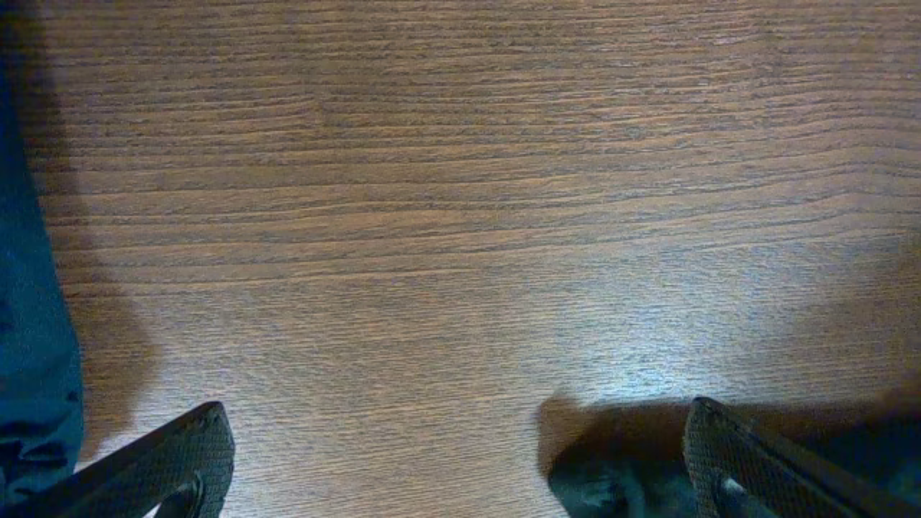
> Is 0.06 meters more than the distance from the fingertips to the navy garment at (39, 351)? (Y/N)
N.
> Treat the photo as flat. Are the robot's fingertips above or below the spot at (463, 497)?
Above.
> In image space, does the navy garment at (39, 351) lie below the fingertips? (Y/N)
N.
